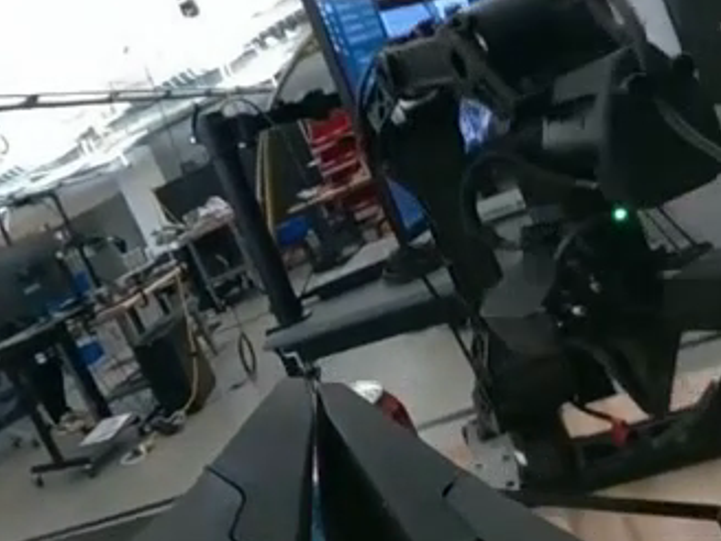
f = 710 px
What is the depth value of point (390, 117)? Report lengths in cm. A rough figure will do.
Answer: Approximately 64 centimeters.
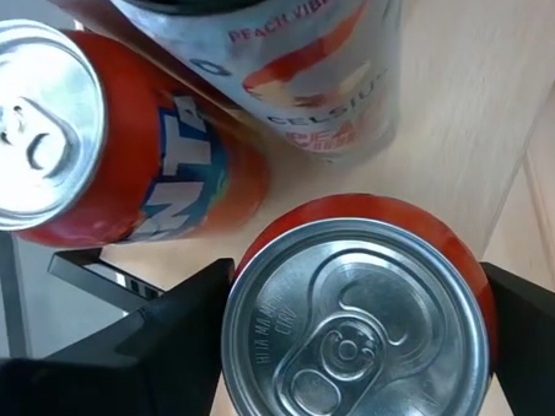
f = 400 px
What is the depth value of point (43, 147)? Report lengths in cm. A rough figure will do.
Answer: Approximately 10 centimeters.
